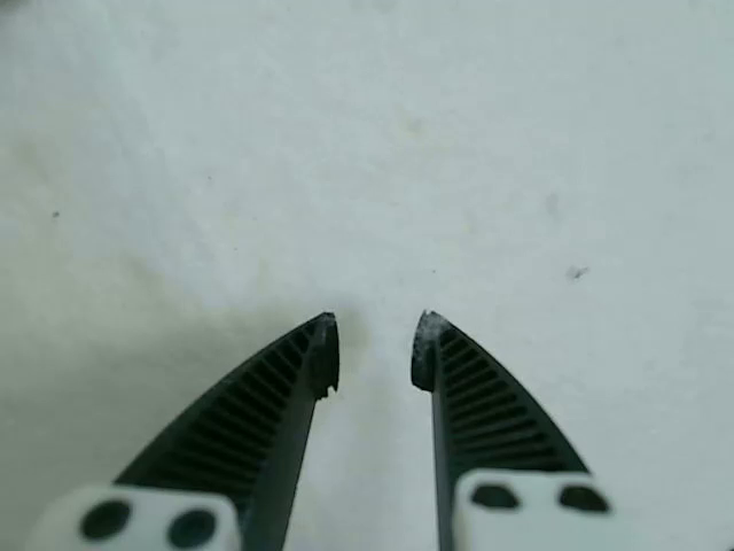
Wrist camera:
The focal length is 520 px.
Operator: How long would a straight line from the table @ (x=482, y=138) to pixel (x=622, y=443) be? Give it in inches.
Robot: 4.5 inches
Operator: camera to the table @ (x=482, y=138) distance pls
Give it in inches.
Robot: 6.5 inches
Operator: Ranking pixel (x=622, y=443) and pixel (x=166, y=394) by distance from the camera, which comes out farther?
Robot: Pixel (x=622, y=443)
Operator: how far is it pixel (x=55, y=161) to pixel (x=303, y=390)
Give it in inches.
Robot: 3.4 inches
